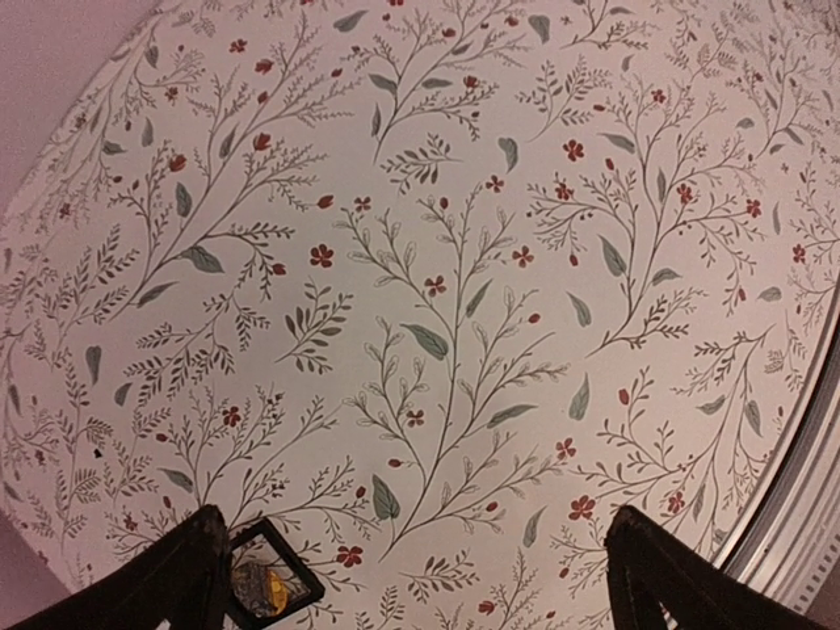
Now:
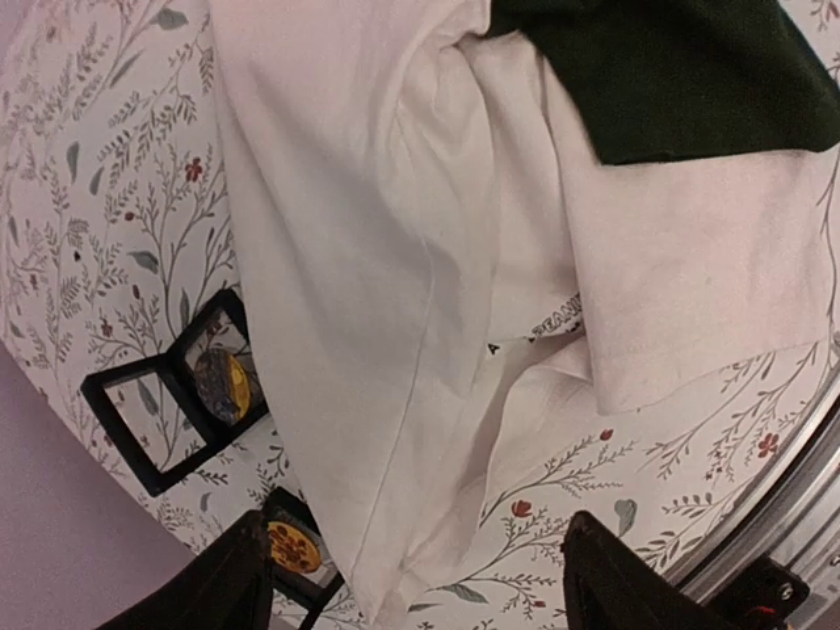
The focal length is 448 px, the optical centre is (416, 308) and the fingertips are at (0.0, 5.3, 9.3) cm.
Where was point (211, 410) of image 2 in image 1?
[248, 606]
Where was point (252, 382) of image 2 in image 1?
[290, 586]
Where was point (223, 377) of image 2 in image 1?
[262, 585]
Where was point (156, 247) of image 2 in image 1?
[191, 471]
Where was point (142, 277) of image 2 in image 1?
[174, 492]
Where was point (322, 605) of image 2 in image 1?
out of view
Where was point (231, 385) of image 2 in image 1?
[270, 591]
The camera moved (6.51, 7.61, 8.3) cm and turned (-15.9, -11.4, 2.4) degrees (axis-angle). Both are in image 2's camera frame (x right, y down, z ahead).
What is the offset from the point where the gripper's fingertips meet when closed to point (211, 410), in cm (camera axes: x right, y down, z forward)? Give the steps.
Same point in image 1: (248, 606)
Lens distortion: too large to triangulate
Estimated depth ≈ 24.0 cm
Right of the camera ≈ -12.0 cm
Down from the camera ≈ 6.0 cm
Offset = (right, down, depth) - fingertips = (-12.0, 6.0, 24.0) - (0.0, 5.3, 9.3) = (-12.0, 0.7, 14.7) cm
Is that point where the fingertips would close? no
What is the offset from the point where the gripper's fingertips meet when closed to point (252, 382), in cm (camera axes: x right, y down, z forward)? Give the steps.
Same point in image 1: (290, 586)
Lens distortion: too large to triangulate
Estimated depth ≈ 23.5 cm
Right of the camera ≈ -9.1 cm
Down from the camera ≈ 4.1 cm
Offset = (right, down, depth) - fingertips = (-9.1, 4.1, 23.5) - (0.0, 5.3, 9.3) = (-9.1, -1.2, 14.2) cm
Is that point where the fingertips would close? no
